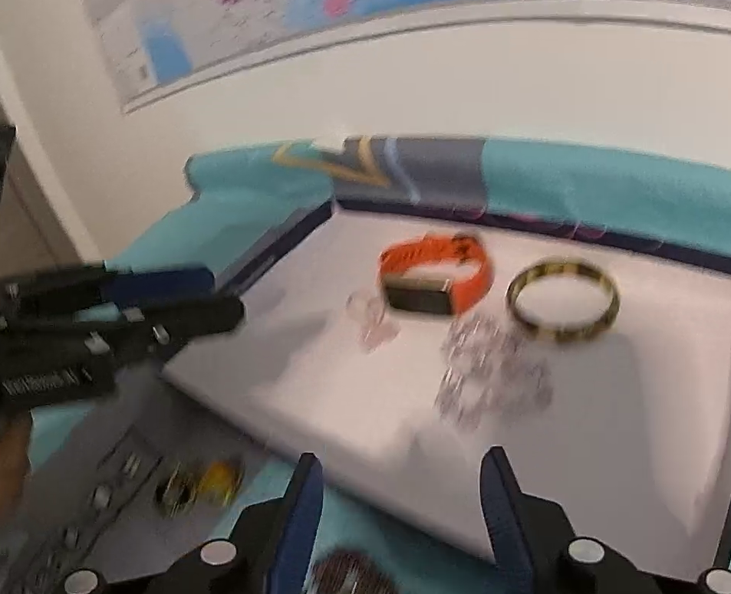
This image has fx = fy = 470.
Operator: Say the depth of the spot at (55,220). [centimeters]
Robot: 121.0 centimeters.
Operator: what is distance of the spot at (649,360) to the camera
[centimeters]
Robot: 19.3 centimeters.
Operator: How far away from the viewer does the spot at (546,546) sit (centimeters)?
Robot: 7.2 centimeters.
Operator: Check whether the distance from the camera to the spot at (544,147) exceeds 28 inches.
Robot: Nope.
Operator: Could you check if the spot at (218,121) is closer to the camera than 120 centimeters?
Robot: Yep.
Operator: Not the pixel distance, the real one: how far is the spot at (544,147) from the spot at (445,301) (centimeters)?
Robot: 15.5 centimeters.
